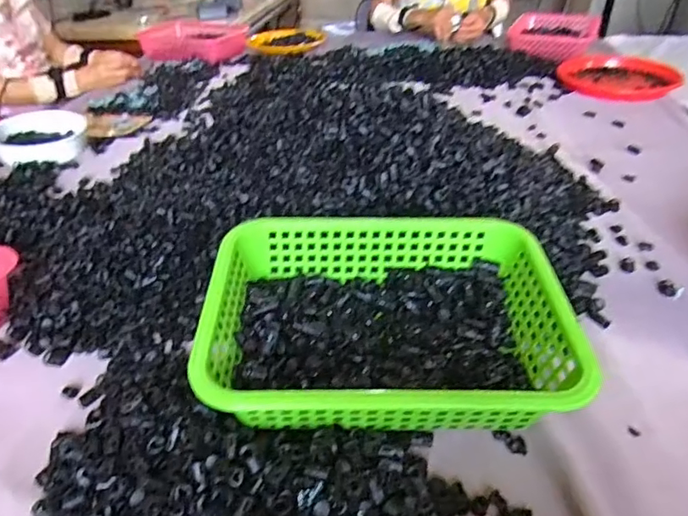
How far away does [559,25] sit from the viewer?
1.649 metres

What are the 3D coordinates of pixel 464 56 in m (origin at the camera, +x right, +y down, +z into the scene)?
(0.313, -0.529, 1.350)

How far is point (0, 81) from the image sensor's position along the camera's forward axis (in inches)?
49.58

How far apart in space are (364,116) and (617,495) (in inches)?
20.05

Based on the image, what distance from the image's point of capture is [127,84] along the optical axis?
1374mm

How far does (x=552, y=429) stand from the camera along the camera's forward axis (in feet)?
1.369

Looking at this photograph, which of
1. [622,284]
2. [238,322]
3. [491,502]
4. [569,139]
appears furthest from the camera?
[569,139]

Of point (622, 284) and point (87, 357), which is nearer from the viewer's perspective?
point (87, 357)

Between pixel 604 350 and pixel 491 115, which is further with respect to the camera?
pixel 491 115

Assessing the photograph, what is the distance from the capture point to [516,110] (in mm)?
1154

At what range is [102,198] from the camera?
76.1 cm

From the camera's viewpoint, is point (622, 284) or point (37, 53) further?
point (37, 53)

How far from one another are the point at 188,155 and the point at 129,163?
215 mm

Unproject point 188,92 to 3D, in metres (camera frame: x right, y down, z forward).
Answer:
(-0.399, -0.423, 1.283)

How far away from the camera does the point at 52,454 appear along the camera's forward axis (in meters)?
0.411

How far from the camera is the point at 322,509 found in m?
0.336

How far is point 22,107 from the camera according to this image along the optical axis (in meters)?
1.264

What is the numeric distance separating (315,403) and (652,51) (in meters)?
1.787

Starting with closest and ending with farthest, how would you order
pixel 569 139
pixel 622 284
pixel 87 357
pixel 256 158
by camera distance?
pixel 87 357 → pixel 622 284 → pixel 256 158 → pixel 569 139

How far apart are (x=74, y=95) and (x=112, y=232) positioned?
909mm

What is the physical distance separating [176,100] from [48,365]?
0.893 m

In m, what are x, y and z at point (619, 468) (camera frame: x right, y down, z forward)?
(0.213, 0.163, 0.405)

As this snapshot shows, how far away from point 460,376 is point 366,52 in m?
1.406
